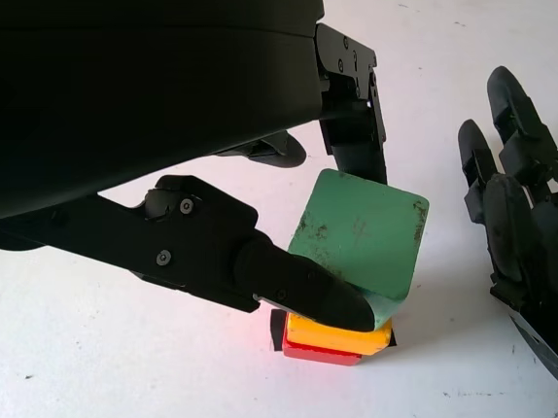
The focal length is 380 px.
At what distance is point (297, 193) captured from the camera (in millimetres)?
307

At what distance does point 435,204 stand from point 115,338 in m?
0.257

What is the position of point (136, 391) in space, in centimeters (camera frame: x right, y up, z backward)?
(-9.3, -11.9, -25.2)

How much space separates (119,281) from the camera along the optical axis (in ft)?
0.924

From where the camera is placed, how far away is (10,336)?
0.887 ft

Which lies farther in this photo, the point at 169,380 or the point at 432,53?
the point at 432,53

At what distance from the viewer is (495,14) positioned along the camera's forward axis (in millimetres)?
376

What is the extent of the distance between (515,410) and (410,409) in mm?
69

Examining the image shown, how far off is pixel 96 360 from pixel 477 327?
10.35 inches

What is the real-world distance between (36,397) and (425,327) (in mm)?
263

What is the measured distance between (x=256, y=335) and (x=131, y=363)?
0.085 metres

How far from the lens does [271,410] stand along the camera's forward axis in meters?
0.246

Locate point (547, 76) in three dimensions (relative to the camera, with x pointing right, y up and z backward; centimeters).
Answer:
(25.2, 12.4, -34.5)

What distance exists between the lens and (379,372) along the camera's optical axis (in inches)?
9.99

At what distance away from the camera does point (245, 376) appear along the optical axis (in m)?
0.254

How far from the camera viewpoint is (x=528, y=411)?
24.5 centimetres

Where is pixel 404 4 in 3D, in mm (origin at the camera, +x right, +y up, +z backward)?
(134, 218, -396)

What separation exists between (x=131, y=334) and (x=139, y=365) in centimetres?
2.1

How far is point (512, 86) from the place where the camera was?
252mm

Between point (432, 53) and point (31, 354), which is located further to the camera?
point (432, 53)
